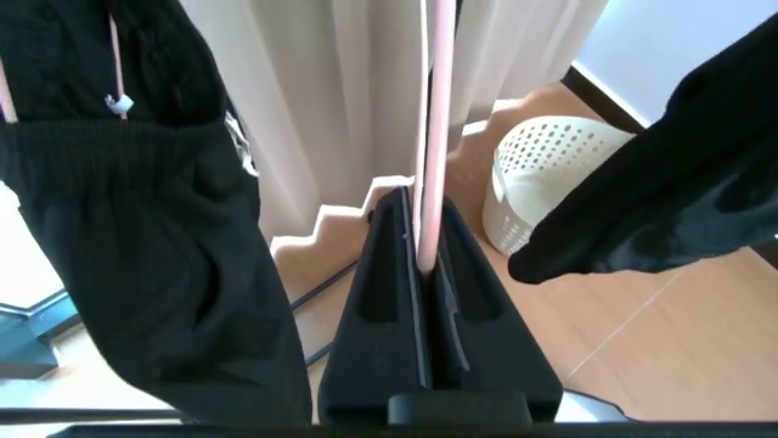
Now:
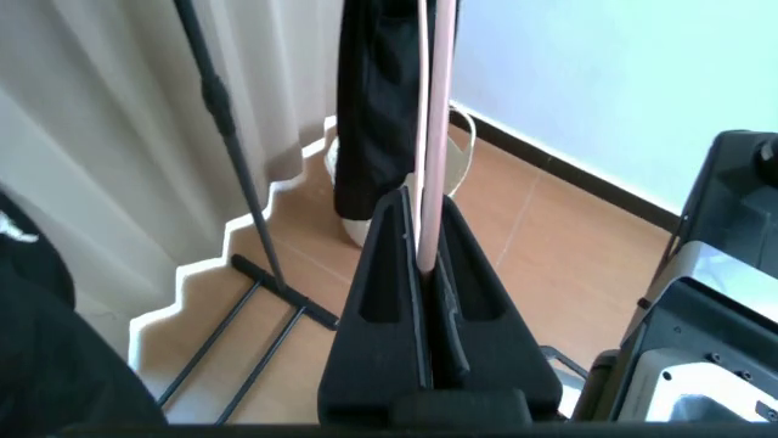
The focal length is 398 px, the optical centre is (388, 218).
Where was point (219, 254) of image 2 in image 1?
[360, 206]
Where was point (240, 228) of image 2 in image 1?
[385, 186]
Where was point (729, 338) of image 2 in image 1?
out of view
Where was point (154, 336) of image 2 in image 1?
[287, 258]
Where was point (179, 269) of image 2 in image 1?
[323, 207]
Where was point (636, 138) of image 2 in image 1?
out of view
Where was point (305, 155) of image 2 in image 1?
[465, 132]
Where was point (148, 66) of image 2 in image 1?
[367, 22]
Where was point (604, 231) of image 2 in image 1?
out of view
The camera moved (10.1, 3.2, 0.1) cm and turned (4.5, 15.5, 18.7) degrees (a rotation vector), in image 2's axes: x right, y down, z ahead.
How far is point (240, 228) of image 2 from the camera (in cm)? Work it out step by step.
Match in image 1: (385, 186)
Lens distortion: small
Without the rotation = (385, 186) rotated by (-4.5, -15.5, -18.7) degrees = (271, 237)
Disparity in x = 271 - 240 = 31 px
Pixels from centre = 271 - 388 = -117 px
Depth = (focal length × move right - pixels from centre × move ahead) / disparity = (398 × 10.1 - (-117) × 0.1) / 31 = (4019.8 - (-11.7)) / 31 = 4031.5 / 31 = 130.0 cm
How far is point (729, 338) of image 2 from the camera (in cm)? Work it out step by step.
Match in image 1: out of view, so can't triangulate
Depth ≈ 36.9 cm
